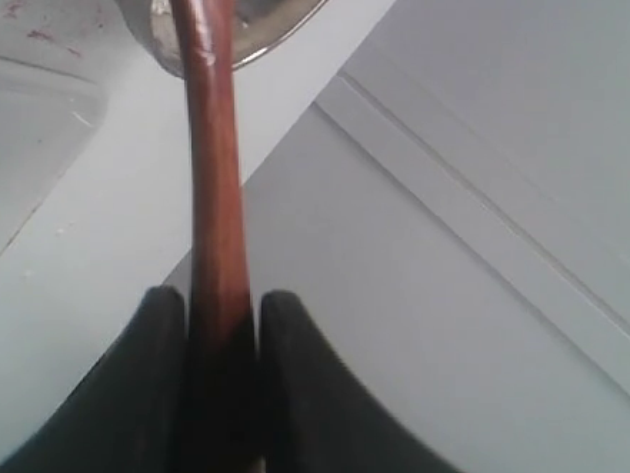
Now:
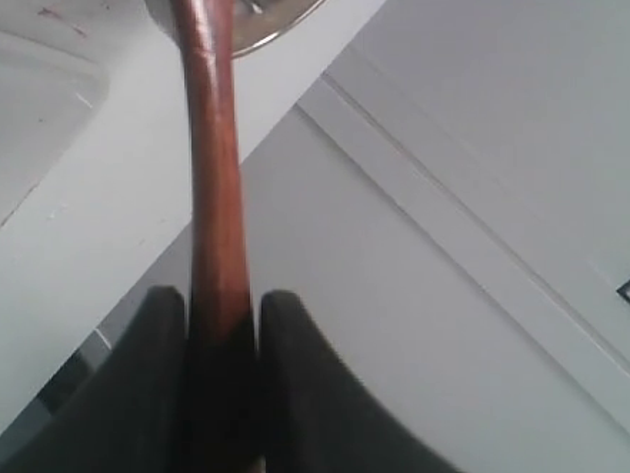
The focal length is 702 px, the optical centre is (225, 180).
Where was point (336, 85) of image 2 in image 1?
[354, 82]
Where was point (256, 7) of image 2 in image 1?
[243, 22]
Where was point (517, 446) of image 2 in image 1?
[552, 446]
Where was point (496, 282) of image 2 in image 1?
[525, 279]
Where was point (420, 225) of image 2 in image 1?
[445, 222]
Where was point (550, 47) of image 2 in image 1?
[574, 37]
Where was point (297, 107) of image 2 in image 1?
[315, 107]
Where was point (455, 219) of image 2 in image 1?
[480, 216]
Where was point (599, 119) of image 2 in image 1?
[627, 109]
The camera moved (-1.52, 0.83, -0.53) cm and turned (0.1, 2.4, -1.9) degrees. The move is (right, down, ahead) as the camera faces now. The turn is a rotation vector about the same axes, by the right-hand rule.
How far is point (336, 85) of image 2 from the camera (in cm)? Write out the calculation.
In image 1: (354, 82)
Lens distortion: small
Without the rotation = (354, 82) rotated by (-0.1, -2.4, 1.9) degrees = (327, 88)
Parallax in x = 327 - 336 = -9 px, too small to triangulate
Depth by eye ≈ 113.1 cm
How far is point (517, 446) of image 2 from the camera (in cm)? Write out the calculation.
In image 1: (552, 446)
Lens distortion: small
Without the rotation = (552, 446) rotated by (-0.1, -2.4, 1.9) degrees = (508, 453)
Parallax in x = 508 - 517 = -9 px, too small to triangulate
Depth by eye ≈ 99.3 cm
